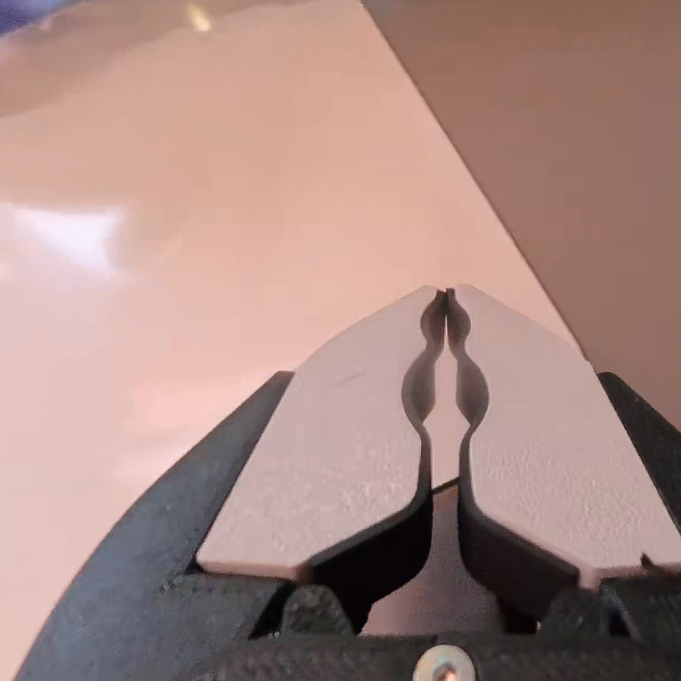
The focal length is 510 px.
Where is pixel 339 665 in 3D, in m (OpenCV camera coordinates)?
(0.001, 0.032, 0.053)

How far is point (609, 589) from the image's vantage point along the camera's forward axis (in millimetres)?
57

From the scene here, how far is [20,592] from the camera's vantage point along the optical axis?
19.0 cm

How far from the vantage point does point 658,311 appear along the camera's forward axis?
0.499ft

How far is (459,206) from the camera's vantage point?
0.630 ft

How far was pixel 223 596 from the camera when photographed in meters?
0.066

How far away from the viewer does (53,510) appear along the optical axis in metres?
0.198

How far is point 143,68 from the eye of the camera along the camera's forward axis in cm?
28.1

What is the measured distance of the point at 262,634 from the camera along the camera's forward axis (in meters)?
0.062

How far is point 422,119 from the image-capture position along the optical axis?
0.214 meters
